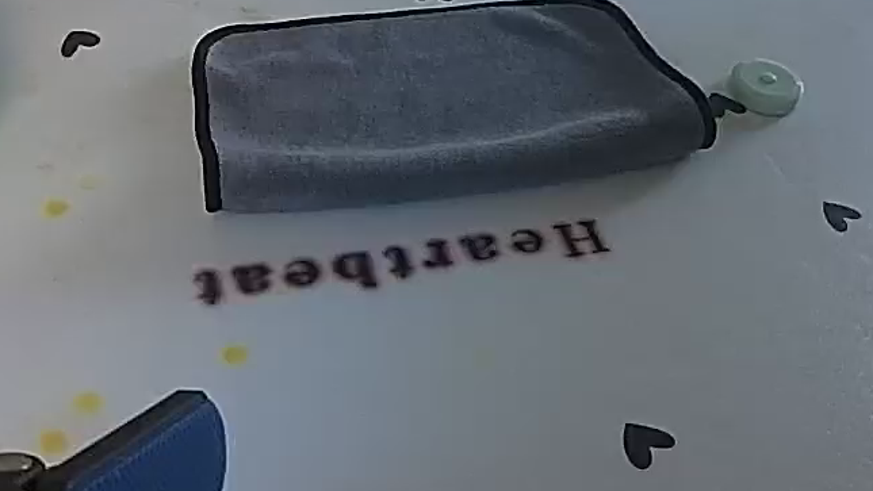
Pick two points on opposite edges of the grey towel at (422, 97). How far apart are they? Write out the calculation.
Physical size: about 30.5 cm
Edges: (196, 132), (665, 61)
Size in the image = sqrt((665 - 196)^2 + (132 - 61)^2) = 474 px
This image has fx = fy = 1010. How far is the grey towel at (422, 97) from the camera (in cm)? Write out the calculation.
Distance = focal length * physical size / size in the image = 1010 * 30.5 / 474 = 65.0 cm
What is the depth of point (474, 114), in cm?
61.6
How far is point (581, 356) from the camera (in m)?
0.498
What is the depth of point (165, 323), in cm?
47.6
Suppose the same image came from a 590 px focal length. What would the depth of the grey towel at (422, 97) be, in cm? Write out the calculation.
Distance = focal length * physical size / size in the image = 590 * 30.5 / 474 = 38.0 cm
